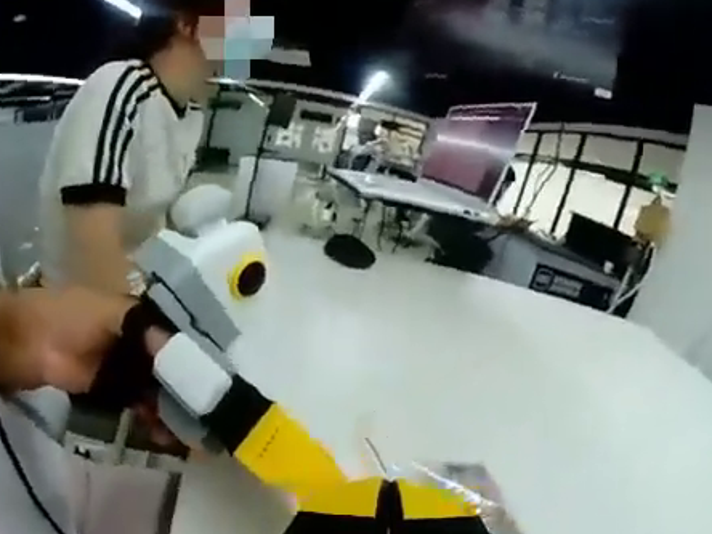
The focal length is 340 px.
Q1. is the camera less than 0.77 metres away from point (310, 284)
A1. yes

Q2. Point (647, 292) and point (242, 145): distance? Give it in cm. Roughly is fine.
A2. Roughly 567 centimetres in a straight line.

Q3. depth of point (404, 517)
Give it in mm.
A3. 69 millimetres, roughly.

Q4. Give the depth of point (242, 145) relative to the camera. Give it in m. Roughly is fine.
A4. Close to 5.15 metres.

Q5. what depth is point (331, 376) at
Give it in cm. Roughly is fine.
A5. Maybe 26 centimetres.

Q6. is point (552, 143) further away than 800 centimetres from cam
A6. no

